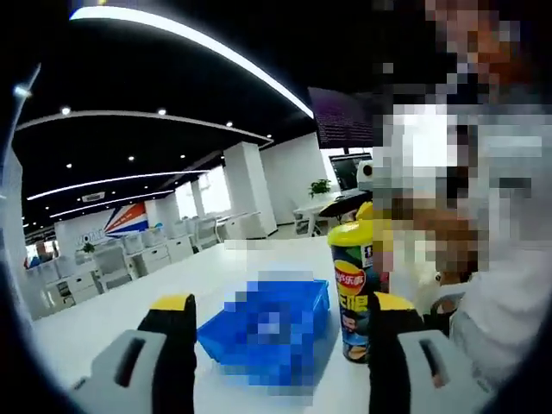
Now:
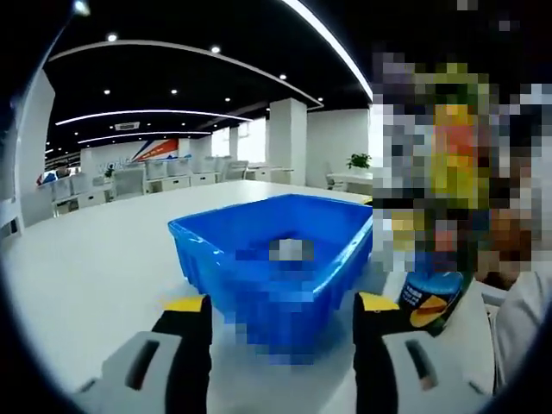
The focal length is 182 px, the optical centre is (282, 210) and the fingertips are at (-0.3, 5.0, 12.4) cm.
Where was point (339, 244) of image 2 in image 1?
[302, 312]
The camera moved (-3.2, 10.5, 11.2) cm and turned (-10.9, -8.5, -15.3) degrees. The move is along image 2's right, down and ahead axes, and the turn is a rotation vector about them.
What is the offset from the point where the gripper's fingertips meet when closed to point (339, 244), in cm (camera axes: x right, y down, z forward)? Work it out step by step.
Match in image 1: (302, 312)
Lens distortion: too large to triangulate
Depth: about 27.8 cm
Right of the camera: about 9.2 cm
Down from the camera: about 5.4 cm
Offset = (right, down, depth) - fingertips = (9.2, 5.4, 27.8) - (-0.3, 5.0, 12.4) = (9.5, 0.4, 15.4) cm
Between the fingers? no
